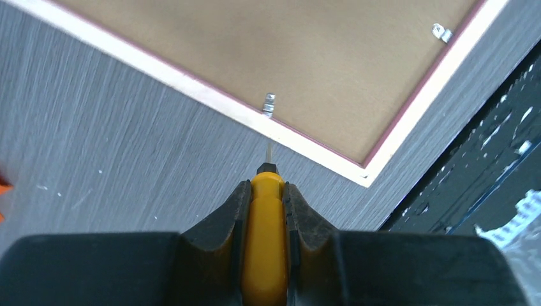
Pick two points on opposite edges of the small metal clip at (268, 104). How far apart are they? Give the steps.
Actual size ≈ 2.1 cm
Edges: (266, 116), (272, 93)
Size in pixels = sqrt((272 - 266)^2 + (116 - 93)^2) = 24 px
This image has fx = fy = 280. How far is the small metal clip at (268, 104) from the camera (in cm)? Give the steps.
Distance from the camera = focal length * actual size / size in pixels = 280 * 2.1 / 24 = 24.5 cm
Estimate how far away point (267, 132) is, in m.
0.248
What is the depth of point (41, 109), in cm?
25.7
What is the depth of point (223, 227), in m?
0.084
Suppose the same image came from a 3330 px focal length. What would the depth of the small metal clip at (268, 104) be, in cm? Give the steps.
Distance from the camera = focal length * actual size / size in pixels = 3330 * 2.1 / 24 = 291.4 cm
